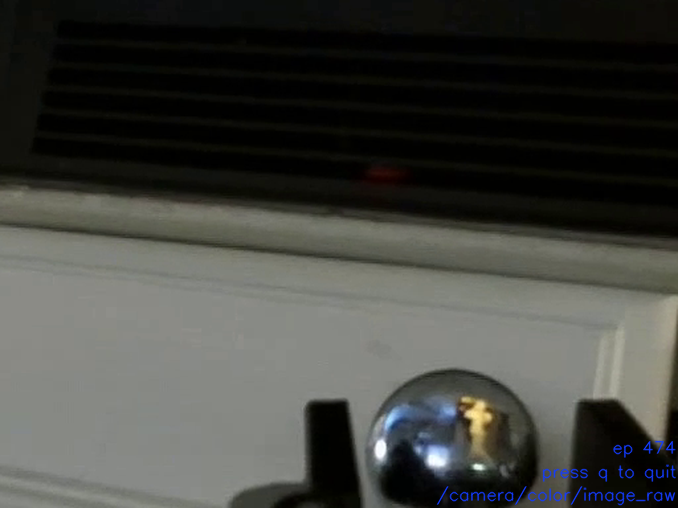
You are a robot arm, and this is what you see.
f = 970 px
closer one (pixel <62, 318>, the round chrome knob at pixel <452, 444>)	The round chrome knob at pixel <452, 444>
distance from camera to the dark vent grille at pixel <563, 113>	204 mm
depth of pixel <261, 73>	221 mm
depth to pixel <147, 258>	227 mm
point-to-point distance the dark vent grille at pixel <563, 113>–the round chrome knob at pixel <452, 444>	73 mm
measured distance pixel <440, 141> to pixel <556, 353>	50 mm
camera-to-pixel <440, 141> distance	208 mm
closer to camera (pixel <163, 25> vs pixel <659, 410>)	Pixel <659, 410>
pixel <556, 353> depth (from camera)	200 mm
